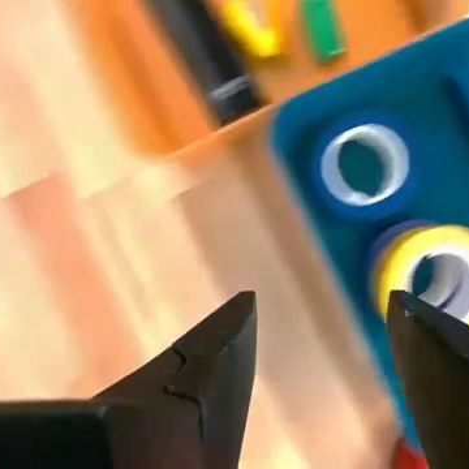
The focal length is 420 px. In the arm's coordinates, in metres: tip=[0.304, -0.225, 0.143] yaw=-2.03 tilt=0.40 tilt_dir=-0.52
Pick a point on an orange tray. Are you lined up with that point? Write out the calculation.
Orange tray: pixel (156, 99)
Going straight down, the gripper lands at: (296, 276)
Error right in the image ≈ -0.084 m
Error up in the image ≈ 0.105 m
Image right, in the arm's axes = (cos(yaw), sin(yaw)) = (cos(-2.03), sin(-2.03)) = (-0.443, -0.896)
Image up, in the arm's axes = (-sin(yaw), cos(yaw)) = (0.896, -0.443)
Move = error right · image right + error up · image up = -0.084 · (-0.443, -0.896) + 0.105 · (0.896, -0.443) = (0.131, 0.029) m
Target = tip + move = (0.304, -0.225) + (0.131, 0.029) = (0.435, -0.196) m
Distance to move = √(0.131² + 0.029²) = 0.134 m
Lined up (within 0.02 m)? 0.134 ≥ 0.02, so no
